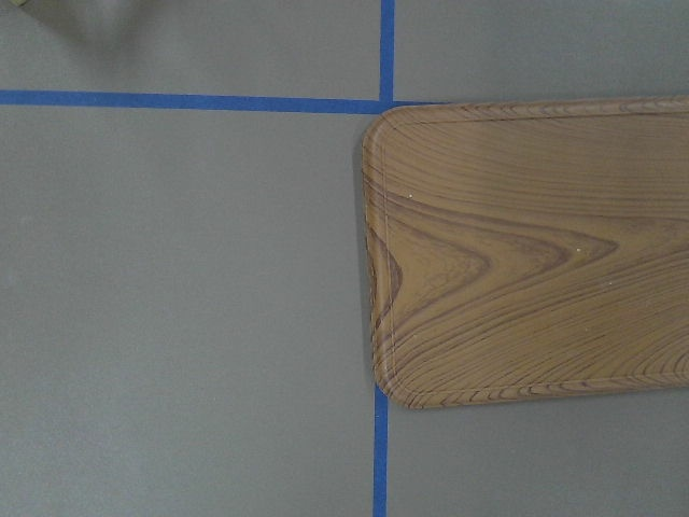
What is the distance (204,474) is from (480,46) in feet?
1.219

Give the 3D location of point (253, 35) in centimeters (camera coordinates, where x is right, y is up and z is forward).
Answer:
(-6.5, 16.1, 35.5)

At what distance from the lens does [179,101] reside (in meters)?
0.354

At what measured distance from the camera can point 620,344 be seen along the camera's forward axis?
1.213 ft

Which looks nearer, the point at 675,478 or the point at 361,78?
the point at 361,78

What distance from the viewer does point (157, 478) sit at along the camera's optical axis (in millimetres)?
363

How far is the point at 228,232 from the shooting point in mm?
360

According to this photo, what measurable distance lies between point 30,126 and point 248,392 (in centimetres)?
24.2

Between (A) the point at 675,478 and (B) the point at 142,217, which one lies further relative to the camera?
(A) the point at 675,478

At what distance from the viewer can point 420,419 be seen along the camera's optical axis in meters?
0.373

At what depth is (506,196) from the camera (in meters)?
0.360

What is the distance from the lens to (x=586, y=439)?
0.381 metres

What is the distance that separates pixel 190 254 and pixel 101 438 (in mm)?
147

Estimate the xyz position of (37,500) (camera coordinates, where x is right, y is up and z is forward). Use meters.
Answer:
(-0.222, -0.172, 0.358)

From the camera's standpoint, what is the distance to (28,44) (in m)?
0.345

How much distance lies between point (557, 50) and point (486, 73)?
0.185ft

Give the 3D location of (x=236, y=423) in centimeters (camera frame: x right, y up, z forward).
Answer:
(-7.9, -11.8, 36.5)

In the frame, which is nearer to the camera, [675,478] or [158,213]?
[158,213]

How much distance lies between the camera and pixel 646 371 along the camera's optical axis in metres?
0.372

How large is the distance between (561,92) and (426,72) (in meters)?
0.101

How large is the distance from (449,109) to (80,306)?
297 mm
